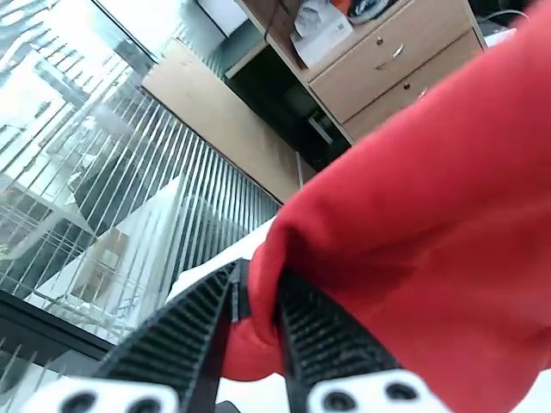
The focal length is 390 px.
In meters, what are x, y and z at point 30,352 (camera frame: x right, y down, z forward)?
(-0.391, 0.232, 0.622)

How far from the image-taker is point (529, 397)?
296mm

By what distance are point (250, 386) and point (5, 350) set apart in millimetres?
412

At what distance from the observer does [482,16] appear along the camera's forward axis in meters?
1.93

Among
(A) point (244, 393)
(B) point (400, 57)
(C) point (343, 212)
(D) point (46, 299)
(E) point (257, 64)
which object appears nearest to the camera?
(C) point (343, 212)

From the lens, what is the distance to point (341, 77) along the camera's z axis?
158.8cm

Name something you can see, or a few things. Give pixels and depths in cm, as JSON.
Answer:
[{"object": "drawers", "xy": [405, 61], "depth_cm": 154.2}]

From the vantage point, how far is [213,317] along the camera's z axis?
99 mm

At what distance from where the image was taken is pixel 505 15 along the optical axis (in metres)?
1.81

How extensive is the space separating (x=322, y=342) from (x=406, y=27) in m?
1.61

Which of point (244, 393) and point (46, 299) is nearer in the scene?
point (244, 393)

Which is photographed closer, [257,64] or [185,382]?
[185,382]

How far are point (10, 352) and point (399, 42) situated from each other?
4.982 feet

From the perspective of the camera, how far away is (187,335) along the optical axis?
0.09 metres

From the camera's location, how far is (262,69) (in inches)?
83.73

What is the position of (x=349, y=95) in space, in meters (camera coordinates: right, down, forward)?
(0.315, -0.469, 1.640)

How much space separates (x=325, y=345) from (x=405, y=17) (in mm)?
1597

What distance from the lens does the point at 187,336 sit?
3.60 inches
